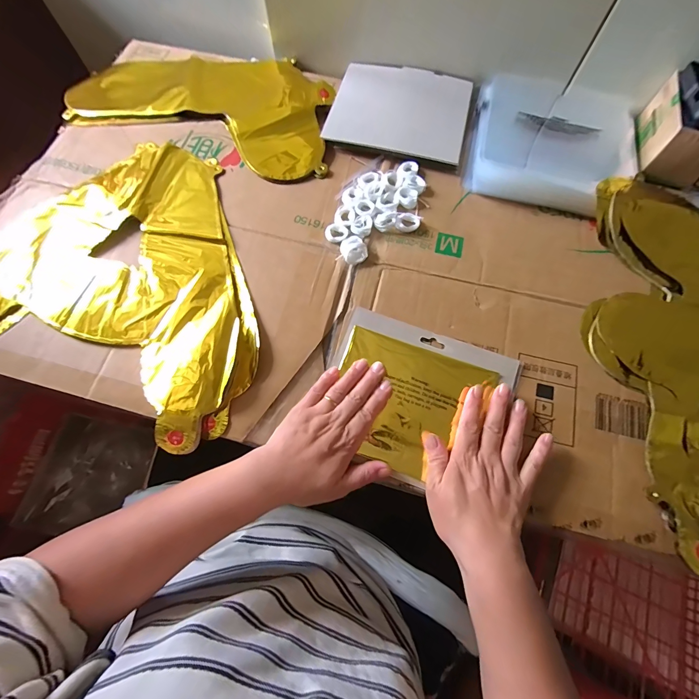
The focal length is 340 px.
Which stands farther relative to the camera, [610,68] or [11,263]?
[610,68]

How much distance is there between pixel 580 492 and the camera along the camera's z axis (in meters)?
0.343

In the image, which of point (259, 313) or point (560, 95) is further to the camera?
point (560, 95)

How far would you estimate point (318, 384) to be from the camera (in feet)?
1.199

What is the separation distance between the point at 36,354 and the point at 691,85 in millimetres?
858

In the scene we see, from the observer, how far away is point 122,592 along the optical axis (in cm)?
25.4

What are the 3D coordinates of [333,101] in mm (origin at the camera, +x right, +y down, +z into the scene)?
(-24, -373, 512)

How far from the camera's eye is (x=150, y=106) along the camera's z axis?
0.520 m

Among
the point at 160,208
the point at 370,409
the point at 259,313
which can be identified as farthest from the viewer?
the point at 160,208

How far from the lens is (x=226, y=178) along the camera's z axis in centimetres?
47.4

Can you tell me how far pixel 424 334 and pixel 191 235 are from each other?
315 millimetres

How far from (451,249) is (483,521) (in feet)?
1.015

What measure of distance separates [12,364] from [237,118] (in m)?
0.442

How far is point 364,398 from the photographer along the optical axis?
356 mm

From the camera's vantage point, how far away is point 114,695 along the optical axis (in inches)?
7.36

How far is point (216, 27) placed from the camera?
3.493 feet

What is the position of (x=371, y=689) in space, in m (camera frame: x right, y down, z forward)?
(0.016, 0.249, 0.250)

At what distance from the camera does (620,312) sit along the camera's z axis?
0.401 m

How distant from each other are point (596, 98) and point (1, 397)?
50.45 inches

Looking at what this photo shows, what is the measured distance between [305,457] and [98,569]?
0.172 metres

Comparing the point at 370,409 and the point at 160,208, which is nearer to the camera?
the point at 370,409

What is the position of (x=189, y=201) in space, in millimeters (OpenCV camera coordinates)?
(-212, -197, 451)

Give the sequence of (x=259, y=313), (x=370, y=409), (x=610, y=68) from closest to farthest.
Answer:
(x=370, y=409)
(x=259, y=313)
(x=610, y=68)
